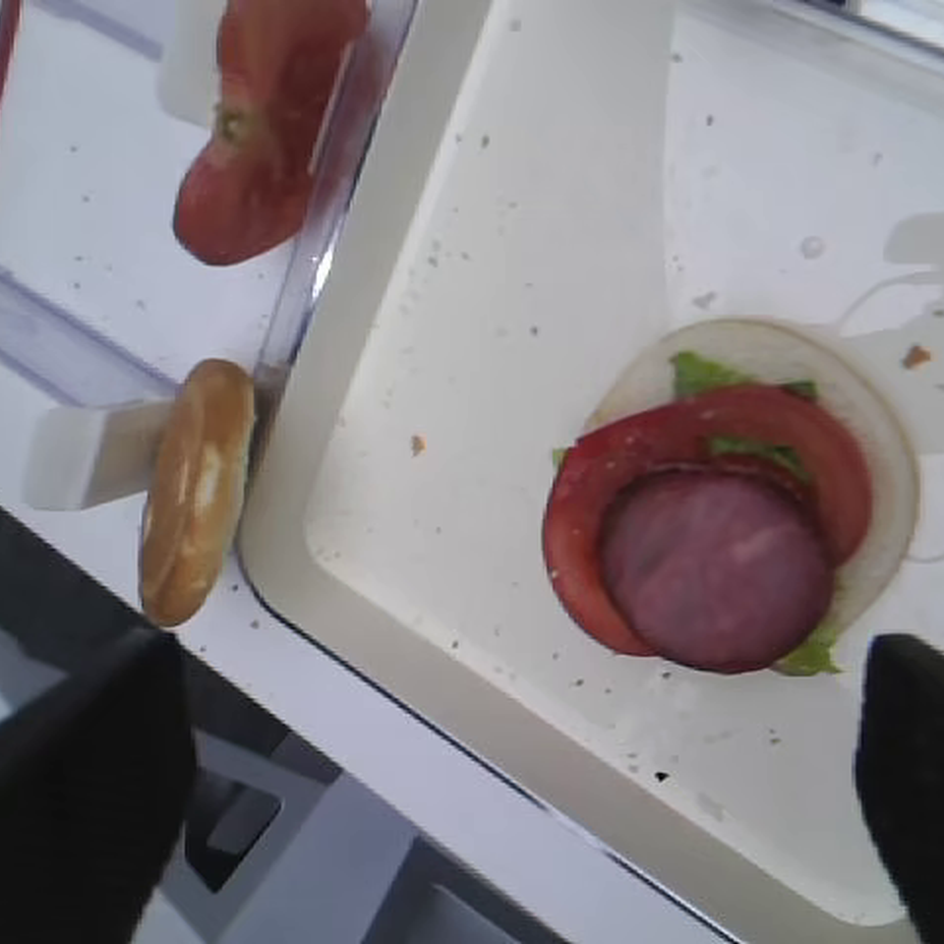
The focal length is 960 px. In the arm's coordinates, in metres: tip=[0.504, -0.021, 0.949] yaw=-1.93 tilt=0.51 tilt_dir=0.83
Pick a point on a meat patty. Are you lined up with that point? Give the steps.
Meat patty: at (714, 569)
Spot straight below the gripper: (780, 475)
Gap right in the picture ≈ -0.013 m
Gap up in the picture ≈ -0.024 m
Picture right, in the arm's axes = (cos(yaw), sin(yaw)) = (cos(-1.93), sin(-1.93)) = (-0.352, -0.936)
Picture up, in the arm's axes = (-sin(yaw), cos(yaw)) = (0.936, -0.352)
Move = gap right × picture right + gap up × picture up = -0.013 × (-0.352, -0.936) + (-0.024) × (0.936, -0.352) = (-0.018, 0.021) m
New position = tip + move = (0.504, -0.021) + (-0.018, 0.021) = (0.486, 0.000) m
Length of the move = √((-0.018)² + 0.021²) = 0.028 m
Lined up (within 0.02 m)? 0.028 ≥ 0.02, so no
